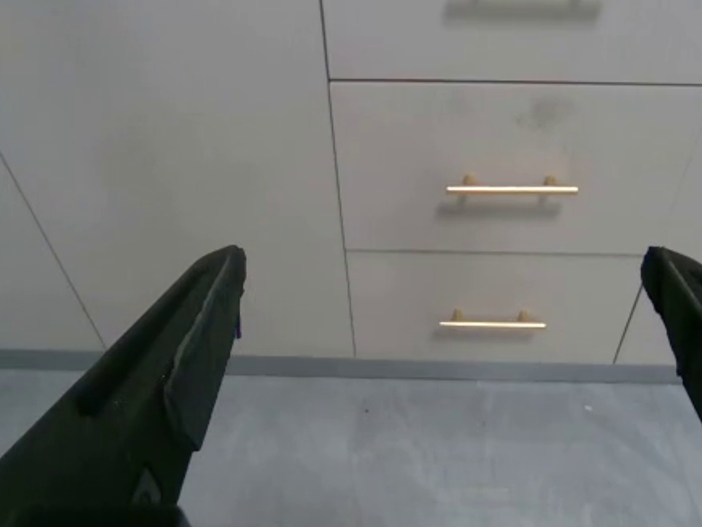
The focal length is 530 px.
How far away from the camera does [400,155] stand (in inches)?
25.00

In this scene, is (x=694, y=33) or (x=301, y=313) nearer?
(x=694, y=33)

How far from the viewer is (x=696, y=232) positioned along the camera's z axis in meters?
0.661

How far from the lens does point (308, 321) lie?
2.796 feet

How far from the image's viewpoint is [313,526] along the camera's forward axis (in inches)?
28.34

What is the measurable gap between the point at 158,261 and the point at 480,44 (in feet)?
1.754

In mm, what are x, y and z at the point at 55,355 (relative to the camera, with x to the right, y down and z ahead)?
(-516, 162, 983)

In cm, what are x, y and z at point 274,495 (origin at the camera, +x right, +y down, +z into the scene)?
(-10.8, 33.0, 76.0)

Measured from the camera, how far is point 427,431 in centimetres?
81.3

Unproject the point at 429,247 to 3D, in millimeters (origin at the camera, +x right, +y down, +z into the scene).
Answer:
(109, -23, 724)

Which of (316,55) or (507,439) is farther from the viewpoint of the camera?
(507,439)

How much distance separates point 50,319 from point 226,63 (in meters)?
0.564

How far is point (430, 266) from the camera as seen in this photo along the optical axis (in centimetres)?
74.9

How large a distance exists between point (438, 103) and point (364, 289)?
309mm

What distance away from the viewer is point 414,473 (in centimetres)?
76.1

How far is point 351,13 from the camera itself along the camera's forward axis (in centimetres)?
53.7

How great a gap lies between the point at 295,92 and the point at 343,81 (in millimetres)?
56

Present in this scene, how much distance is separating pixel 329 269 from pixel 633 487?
1.767 ft

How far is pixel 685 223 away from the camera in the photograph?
653mm

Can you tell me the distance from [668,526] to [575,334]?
0.292 meters
